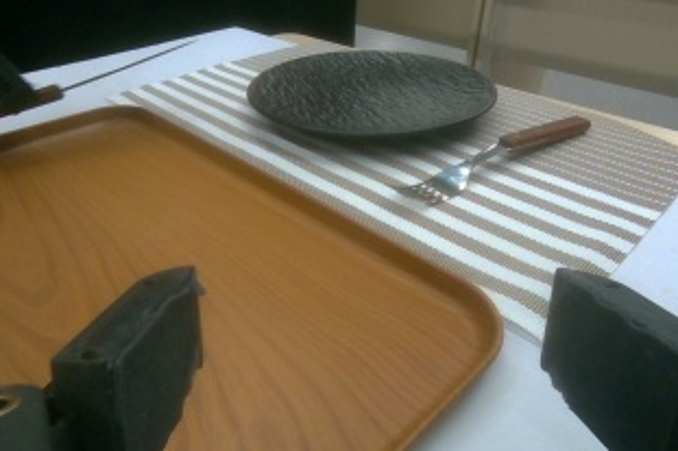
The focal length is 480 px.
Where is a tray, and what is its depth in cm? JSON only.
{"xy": [25, 221], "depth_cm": 28.1}
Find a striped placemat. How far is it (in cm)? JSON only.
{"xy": [561, 208], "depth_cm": 29.3}
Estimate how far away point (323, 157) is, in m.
0.348
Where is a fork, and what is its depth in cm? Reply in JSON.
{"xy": [445, 184], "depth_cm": 31.5}
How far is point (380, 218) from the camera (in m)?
0.284
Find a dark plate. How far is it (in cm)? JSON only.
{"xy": [349, 92], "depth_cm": 42.3}
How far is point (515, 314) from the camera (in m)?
0.221
